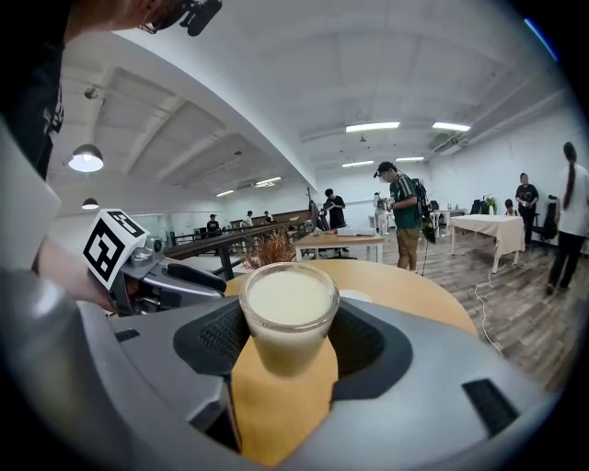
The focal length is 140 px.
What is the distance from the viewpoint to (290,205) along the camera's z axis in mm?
6114

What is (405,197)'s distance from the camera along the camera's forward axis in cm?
129.3

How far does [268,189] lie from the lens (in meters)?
6.097

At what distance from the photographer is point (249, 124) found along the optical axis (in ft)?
4.298

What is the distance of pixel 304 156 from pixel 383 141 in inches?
120.32

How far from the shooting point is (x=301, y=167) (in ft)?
11.375

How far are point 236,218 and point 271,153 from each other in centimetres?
482.7

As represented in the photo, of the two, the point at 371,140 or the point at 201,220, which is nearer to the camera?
the point at 371,140

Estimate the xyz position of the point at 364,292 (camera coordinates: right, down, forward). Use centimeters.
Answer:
(26.7, 23.1, 46.1)

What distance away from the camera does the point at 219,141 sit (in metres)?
3.304

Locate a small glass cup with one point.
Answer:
[287, 316]

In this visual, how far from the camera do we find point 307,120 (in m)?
3.095

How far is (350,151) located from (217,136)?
4726 mm

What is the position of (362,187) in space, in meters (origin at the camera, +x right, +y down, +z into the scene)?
(3.173, -2.041, 5.888)

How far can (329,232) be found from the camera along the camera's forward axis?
2110 millimetres

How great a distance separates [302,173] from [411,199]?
106.25 inches

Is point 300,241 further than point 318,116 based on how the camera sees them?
No
